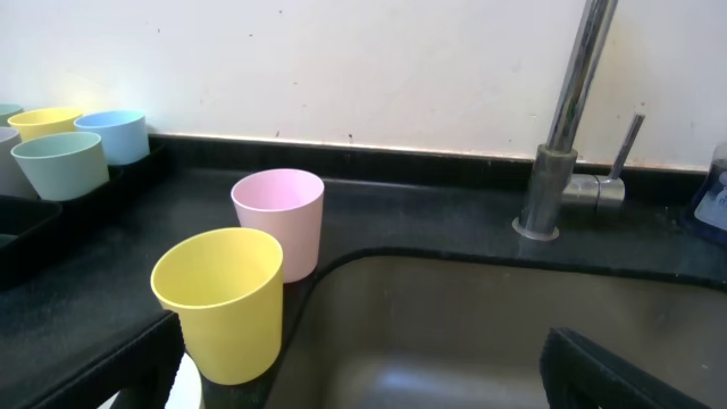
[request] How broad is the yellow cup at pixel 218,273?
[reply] 7 centimetres.
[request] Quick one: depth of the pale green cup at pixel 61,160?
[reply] 37 centimetres.
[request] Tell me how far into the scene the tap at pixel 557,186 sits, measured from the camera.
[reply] 37 centimetres.
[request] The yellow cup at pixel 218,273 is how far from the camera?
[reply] 26 centimetres.
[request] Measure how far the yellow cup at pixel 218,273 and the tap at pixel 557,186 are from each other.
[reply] 32 centimetres.
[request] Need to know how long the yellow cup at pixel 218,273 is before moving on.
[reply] 10 centimetres.
